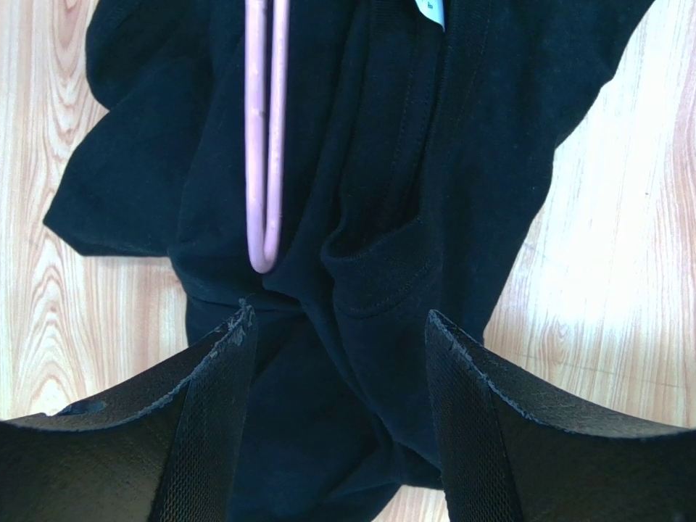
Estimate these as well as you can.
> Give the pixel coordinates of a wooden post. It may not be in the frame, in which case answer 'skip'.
skip
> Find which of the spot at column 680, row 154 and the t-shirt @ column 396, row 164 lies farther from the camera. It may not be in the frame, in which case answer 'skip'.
spot at column 680, row 154
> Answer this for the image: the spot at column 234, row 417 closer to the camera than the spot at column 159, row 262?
Yes
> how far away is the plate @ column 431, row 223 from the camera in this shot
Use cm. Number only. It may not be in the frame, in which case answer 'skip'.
skip
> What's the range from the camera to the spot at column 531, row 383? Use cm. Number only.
9.2
